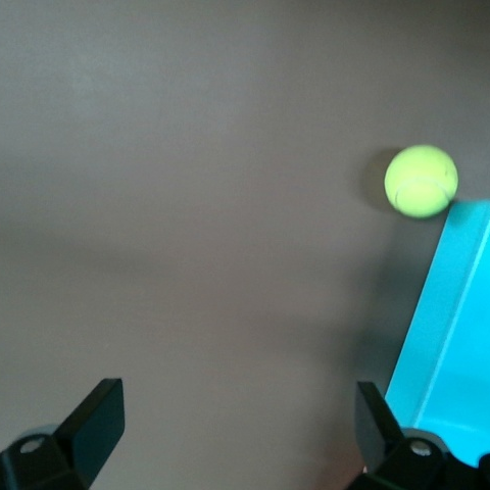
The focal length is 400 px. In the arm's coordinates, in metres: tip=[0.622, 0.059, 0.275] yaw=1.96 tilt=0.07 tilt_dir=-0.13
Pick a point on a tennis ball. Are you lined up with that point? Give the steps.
Tennis ball: at (420, 181)
Spot straight below the gripper: (264, 256)
Gap right in the image: about 0.143 m
Gap up in the image: about 0.083 m
Image right, in the arm's axes = (cos(yaw), sin(yaw)) = (cos(1.96), sin(1.96)) = (-0.379, 0.925)
Image up, in the arm's axes = (-sin(yaw), cos(yaw)) = (-0.925, -0.379)
Move = gap right * image right + gap up * image up = 0.143 * (-0.379, 0.925) + 0.083 * (-0.925, -0.379) = (-0.131, 0.101) m
Goal = tip + move = (0.622, 0.059) + (-0.131, 0.101) = (0.491, 0.160) m
Distance to move = sqrt((-0.131)^2 + 0.101^2) = 0.165 m
Lined up (within 0.02 m)? 0.165 >= 0.02, so no
